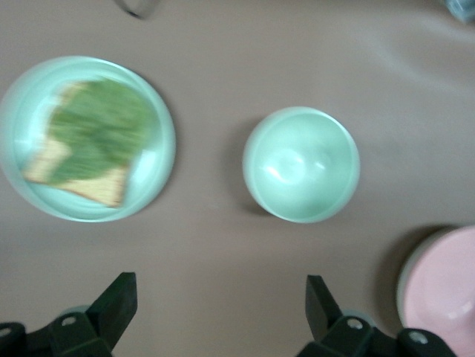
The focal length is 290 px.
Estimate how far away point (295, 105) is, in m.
0.396
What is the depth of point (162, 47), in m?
0.376
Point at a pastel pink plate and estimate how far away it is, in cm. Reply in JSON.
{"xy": [445, 291], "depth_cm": 41.0}
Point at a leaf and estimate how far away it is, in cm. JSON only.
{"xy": [85, 137], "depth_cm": 34.9}
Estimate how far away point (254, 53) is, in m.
0.387
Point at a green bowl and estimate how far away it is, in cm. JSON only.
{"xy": [300, 164], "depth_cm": 39.1}
